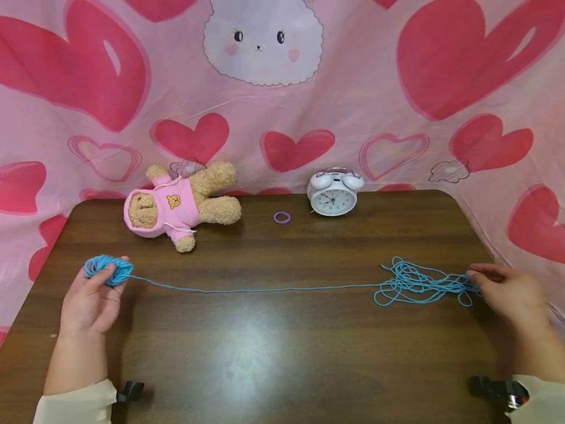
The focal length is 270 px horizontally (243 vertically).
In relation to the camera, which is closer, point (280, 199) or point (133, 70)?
point (133, 70)

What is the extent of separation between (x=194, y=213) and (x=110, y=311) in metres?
0.262

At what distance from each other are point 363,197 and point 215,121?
44.4 centimetres

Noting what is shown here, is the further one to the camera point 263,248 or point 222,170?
point 263,248

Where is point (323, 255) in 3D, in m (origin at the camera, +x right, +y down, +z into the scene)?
(0.089, 0.109, 0.626)

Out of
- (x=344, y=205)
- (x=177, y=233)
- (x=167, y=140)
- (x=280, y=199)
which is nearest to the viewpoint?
(x=167, y=140)

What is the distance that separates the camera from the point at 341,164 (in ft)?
2.091

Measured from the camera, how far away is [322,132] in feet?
1.796

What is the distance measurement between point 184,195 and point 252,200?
0.626ft

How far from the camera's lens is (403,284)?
0.592m

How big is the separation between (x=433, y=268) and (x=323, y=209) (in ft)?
0.873

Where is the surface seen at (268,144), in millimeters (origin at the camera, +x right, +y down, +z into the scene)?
(-30, -154, 555)

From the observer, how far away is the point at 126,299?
538mm

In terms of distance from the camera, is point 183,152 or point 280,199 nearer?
point 183,152

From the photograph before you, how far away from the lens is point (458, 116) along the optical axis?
0.570m

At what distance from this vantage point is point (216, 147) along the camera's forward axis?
59.0cm

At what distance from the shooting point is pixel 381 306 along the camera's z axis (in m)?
0.558

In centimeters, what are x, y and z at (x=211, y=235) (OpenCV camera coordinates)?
(-17.1, 6.2, 64.8)

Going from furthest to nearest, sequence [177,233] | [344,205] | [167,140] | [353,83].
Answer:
[344,205] > [177,233] > [167,140] > [353,83]

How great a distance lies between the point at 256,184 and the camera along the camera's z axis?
673 mm

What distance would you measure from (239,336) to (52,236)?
0.507m

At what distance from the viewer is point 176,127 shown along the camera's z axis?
515 mm

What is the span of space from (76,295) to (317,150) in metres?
0.528
